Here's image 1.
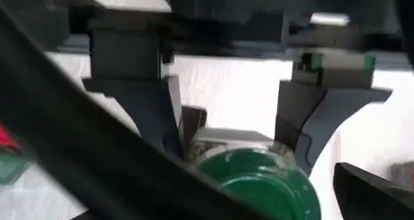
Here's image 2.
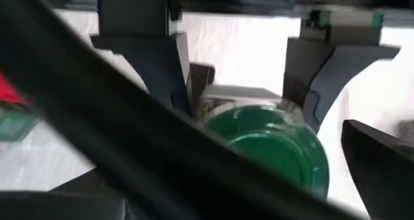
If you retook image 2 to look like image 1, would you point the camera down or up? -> up
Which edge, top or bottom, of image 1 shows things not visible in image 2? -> top
